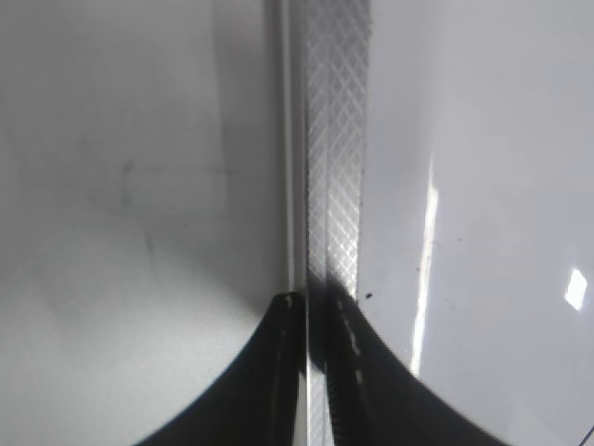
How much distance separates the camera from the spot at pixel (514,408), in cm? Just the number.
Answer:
19.0
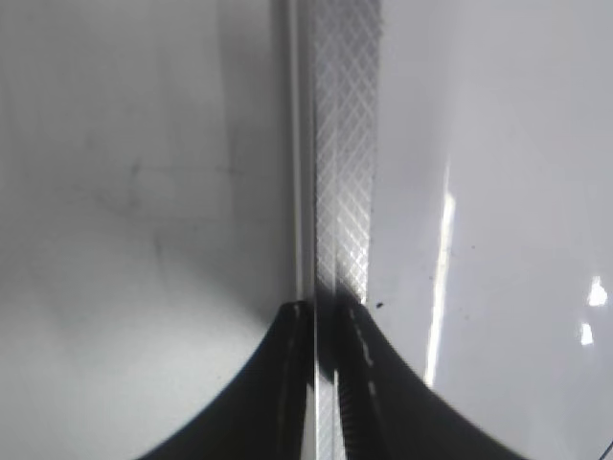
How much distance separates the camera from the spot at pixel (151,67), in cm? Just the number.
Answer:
9.5
